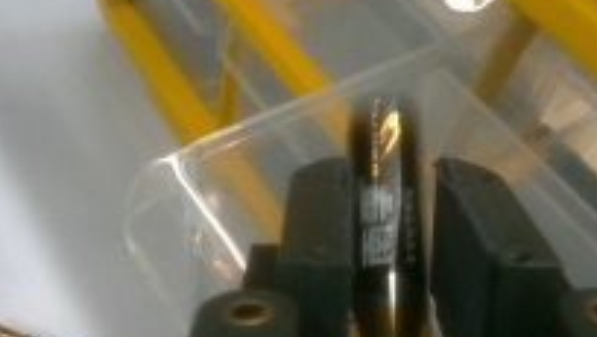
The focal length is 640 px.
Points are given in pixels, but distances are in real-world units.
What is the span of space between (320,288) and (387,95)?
60 millimetres

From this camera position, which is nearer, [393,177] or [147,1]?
[393,177]

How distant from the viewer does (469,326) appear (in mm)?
80

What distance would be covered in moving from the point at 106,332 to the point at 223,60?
0.135m

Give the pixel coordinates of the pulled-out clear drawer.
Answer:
(197, 180)

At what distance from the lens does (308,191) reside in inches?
3.71

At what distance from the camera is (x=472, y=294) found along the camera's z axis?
3.15 inches

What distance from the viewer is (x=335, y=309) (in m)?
0.075

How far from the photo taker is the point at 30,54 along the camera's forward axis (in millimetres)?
390

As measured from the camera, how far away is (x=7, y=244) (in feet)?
1.025

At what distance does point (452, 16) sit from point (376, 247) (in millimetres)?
94

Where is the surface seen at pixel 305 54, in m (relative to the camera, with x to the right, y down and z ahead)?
(0.003, -0.046, 0.255)

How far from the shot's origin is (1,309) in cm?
29.3

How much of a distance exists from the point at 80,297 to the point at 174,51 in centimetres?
14.6

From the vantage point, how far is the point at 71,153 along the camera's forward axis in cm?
35.1

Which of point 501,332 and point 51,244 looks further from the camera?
point 51,244

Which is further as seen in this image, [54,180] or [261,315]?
[54,180]

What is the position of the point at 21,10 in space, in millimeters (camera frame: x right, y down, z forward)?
(-174, -100, 411)
